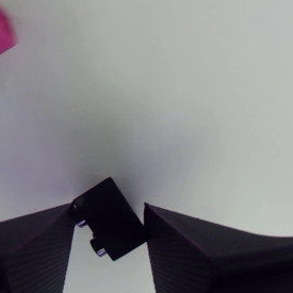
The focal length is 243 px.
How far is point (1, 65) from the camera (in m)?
0.15
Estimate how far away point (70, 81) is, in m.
0.14
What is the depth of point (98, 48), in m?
0.14
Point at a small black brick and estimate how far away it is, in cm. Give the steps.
Location: (113, 228)
Opposite edges: (93, 231), (130, 207)
Span in the image = sqrt((130 - 93)^2 + (231 - 207)^2) = 44 px
Physical span: about 1.9 cm
Distance = focal length * physical span / span in the image = 243 * 1.9 / 44 = 10.5 cm
